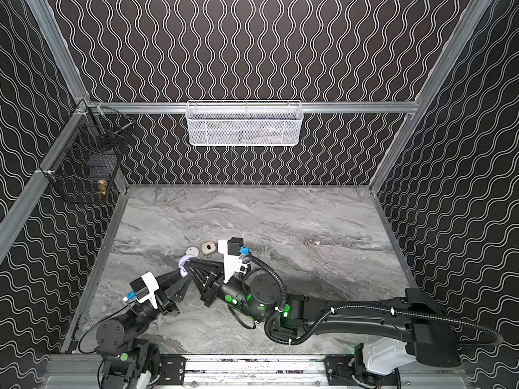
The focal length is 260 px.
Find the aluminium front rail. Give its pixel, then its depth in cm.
(204, 373), 76.7 cm
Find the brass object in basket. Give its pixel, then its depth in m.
(102, 183), 0.837 m
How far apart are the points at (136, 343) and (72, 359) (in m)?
0.377
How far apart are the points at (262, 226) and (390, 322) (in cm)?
67.8
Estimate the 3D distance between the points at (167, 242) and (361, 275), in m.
0.741
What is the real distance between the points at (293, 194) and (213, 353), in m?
0.740
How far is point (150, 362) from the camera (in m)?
0.654
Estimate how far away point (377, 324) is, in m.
0.449
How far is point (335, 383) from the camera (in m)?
0.735
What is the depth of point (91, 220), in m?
1.014
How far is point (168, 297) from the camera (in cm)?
57.4
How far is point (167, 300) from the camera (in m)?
0.571
